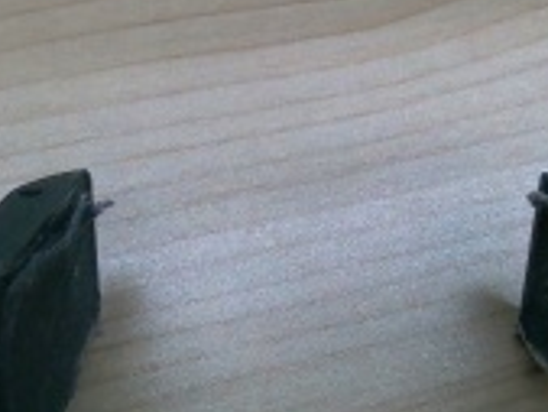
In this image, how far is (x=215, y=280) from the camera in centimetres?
11.0

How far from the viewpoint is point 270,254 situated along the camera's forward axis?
113mm

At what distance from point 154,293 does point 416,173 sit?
48 millimetres

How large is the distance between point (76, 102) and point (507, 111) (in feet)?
0.255

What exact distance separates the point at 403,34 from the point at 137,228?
2.49 inches

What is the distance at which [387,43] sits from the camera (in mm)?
134

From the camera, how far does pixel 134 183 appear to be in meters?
0.118

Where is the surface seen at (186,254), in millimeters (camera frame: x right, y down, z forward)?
(-14, 8, 112)

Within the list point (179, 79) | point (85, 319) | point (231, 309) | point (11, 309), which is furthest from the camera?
point (179, 79)

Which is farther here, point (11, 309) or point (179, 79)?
point (179, 79)

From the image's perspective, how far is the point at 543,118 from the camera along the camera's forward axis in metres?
0.127

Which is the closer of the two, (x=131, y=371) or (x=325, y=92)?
(x=131, y=371)

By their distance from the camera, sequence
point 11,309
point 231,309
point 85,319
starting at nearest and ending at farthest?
point 11,309 → point 85,319 → point 231,309

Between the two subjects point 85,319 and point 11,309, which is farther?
point 85,319

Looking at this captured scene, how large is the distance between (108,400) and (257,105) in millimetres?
56

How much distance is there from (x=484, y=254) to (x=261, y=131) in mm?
43

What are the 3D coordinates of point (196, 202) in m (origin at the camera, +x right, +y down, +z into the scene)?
(-0.013, -0.001, 0.117)

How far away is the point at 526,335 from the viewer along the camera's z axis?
10.7 cm

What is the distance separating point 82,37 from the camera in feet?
0.434

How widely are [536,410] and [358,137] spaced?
52 millimetres

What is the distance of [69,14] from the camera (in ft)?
0.443

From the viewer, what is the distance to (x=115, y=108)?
0.410ft

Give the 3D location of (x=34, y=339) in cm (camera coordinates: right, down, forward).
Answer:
(-2.4, 1.3, 7.1)
